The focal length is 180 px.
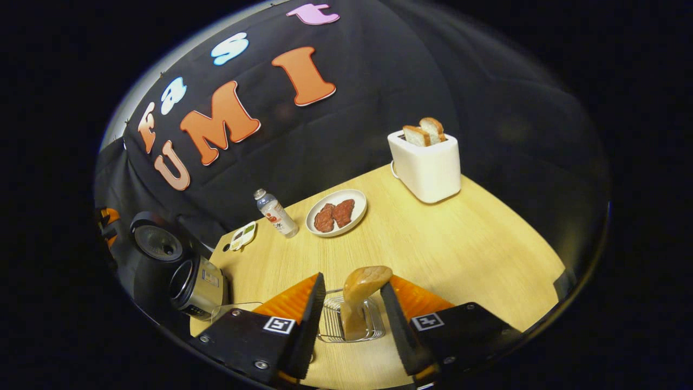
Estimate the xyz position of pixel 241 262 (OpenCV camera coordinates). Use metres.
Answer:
(-0.403, 0.280, 0.528)

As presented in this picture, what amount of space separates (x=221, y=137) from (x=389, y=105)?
0.70 meters

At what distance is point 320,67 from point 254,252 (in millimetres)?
814

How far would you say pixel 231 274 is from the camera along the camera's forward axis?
48.9 cm

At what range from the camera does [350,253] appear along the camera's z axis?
0.39m

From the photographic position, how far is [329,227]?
0.49 meters

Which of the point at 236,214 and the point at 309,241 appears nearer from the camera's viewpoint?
the point at 309,241

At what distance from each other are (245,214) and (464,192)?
3.146ft

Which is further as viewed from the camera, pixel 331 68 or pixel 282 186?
pixel 282 186

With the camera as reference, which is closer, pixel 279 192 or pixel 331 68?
pixel 331 68

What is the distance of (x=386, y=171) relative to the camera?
2.117 feet

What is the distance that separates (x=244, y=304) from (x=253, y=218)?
1.903 ft

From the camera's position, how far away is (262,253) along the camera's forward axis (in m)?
0.53

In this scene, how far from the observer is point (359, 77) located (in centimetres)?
49.1

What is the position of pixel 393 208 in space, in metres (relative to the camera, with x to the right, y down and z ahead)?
(0.124, 0.031, 0.459)

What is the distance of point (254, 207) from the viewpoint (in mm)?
792

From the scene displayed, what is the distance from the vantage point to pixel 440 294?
0.21 metres

